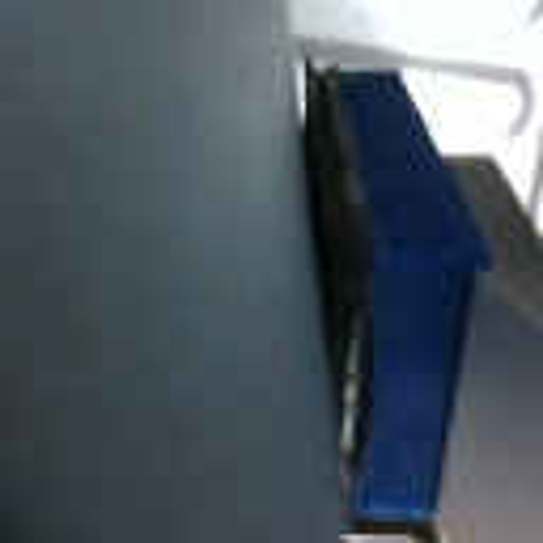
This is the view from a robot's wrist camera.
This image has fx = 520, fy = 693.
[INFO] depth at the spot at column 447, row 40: 0.250m
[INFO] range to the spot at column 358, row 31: 0.251m
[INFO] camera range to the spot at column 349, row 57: 0.255m
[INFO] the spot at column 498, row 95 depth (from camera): 0.256m
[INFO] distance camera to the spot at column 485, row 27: 0.249m
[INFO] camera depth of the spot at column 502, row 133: 0.261m
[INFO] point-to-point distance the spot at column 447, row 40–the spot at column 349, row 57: 0.046m
